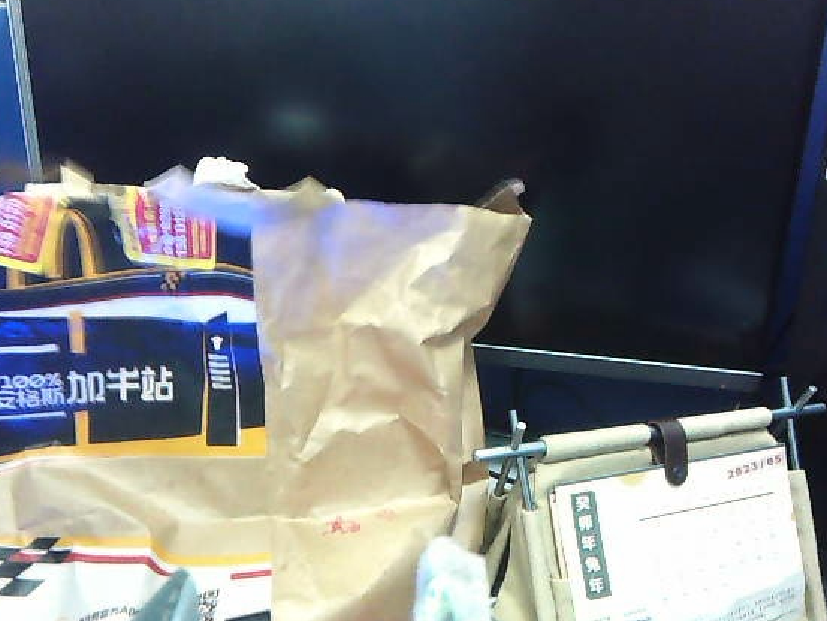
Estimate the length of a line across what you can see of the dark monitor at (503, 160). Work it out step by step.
True size ≈ 57.9 cm
Edges: (78, 160), (797, 160)
Size in the image = 797 - 78 = 719 px
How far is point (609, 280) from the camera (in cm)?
52.8
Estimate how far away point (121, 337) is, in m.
0.373
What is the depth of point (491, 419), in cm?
67.3
